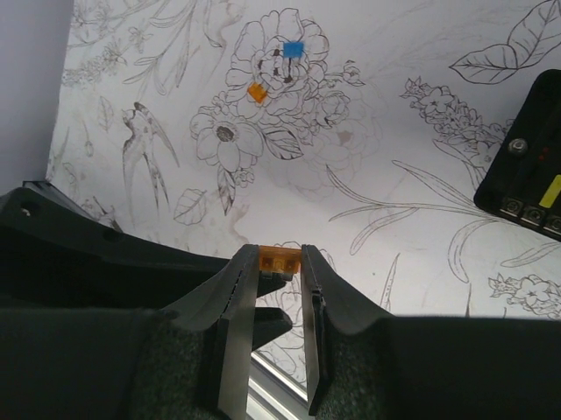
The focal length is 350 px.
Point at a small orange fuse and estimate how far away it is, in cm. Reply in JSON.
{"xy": [275, 258], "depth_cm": 14.8}
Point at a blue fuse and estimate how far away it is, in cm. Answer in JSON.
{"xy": [293, 50], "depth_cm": 30.5}
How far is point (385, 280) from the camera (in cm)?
27.7
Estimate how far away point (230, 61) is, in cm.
34.2
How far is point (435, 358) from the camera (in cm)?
3.2
